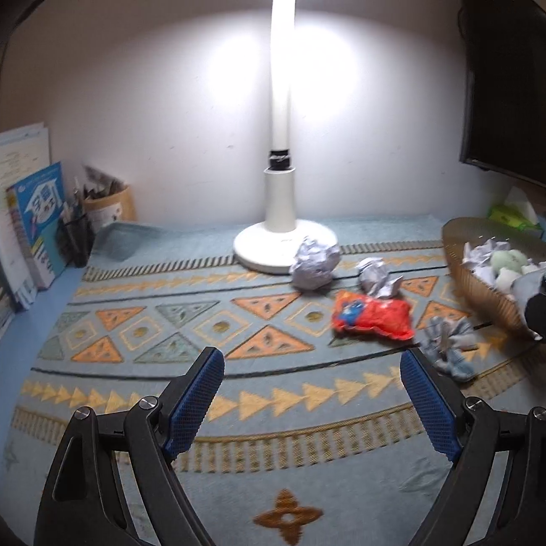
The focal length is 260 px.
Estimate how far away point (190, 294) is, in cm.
29.5
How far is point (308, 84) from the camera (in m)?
0.335
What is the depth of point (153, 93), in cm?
28.7
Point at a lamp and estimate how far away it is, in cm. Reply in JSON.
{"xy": [266, 247], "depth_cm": 36.0}
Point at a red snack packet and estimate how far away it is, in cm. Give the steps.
Location: (355, 311)
Edge pixels: (334, 309), (409, 321)
Span in the image = sqrt((409 - 334)^2 + (321 - 309)^2) = 76 px
Actual span: about 7.8 cm
Depth = focal length * actual span / span in the image = 260 * 7.8 / 76 = 26.7 cm
